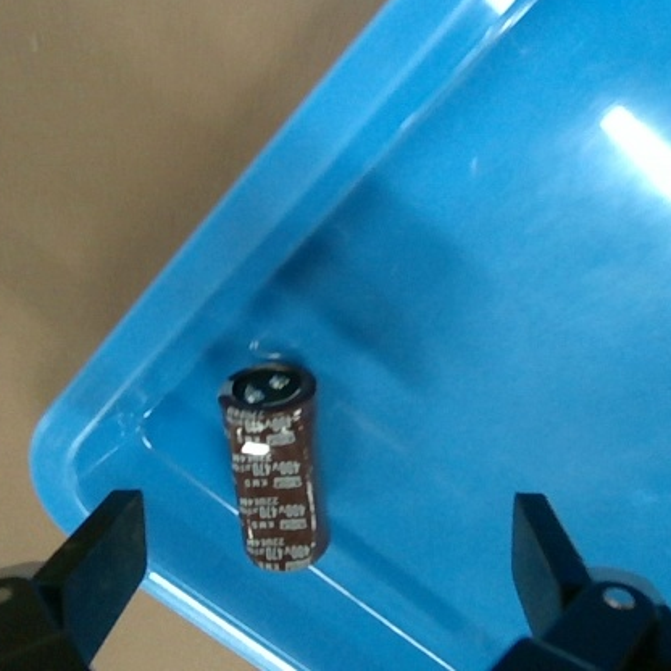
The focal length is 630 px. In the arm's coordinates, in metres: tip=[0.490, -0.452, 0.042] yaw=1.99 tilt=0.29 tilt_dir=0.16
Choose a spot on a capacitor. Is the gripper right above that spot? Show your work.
Capacitor: at (273, 460)
Where the gripper would land: (347, 427)
Error right in the picture ≈ -0.021 m
Error up in the picture ≈ 0.000 m
Picture right, in the arm's axes = (cos(yaw), sin(yaw)) = (cos(1.99), sin(1.99)) = (-0.407, 0.913)
Picture up, in the arm's axes = (-sin(yaw), cos(yaw)) = (-0.913, -0.407)
Move = error right · picture right + error up · picture up = -0.021 · (-0.407, 0.913) + 0.000 · (-0.913, -0.407) = (0.009, -0.019) m
Goal = tip + move = (0.490, -0.452) + (0.009, -0.019) = (0.499, -0.471) m
Distance to move = √(0.009² + (-0.019)²) = 0.021 m
Lined up (within 0.02 m)? 0.021 ≥ 0.02, so no
